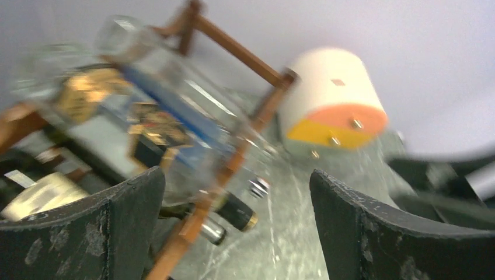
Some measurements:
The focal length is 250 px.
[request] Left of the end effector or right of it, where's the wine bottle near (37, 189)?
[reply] left
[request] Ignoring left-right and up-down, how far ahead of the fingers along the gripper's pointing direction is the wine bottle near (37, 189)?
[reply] 48 mm
